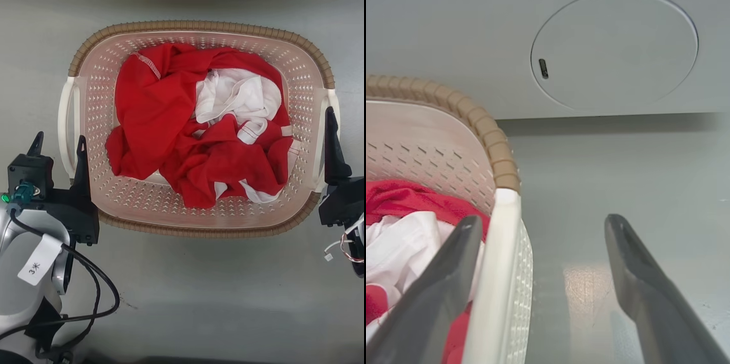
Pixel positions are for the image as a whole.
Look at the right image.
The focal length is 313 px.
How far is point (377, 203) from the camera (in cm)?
22.2
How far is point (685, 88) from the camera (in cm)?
24.4
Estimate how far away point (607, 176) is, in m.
0.290
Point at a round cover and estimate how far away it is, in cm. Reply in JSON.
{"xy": [614, 49], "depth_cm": 21.2}
